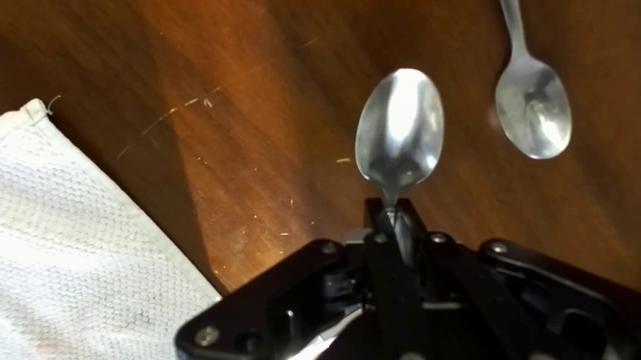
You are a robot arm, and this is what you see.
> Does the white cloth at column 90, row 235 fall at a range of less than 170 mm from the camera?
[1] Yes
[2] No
[2] No
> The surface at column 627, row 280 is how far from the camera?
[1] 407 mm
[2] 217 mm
[2] 217 mm
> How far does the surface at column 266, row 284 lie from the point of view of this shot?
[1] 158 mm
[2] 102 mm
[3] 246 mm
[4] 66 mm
[2] 102 mm
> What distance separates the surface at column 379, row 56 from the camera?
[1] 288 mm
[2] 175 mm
[2] 175 mm
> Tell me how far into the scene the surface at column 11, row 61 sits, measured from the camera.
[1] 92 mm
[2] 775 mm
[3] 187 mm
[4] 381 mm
[3] 187 mm
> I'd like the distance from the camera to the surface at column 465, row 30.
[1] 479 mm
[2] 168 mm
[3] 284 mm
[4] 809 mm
[2] 168 mm
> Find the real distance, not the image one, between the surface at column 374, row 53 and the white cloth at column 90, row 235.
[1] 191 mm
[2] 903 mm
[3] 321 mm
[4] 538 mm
[1] 191 mm
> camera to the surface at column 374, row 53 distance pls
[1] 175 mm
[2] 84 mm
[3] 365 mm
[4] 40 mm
[1] 175 mm
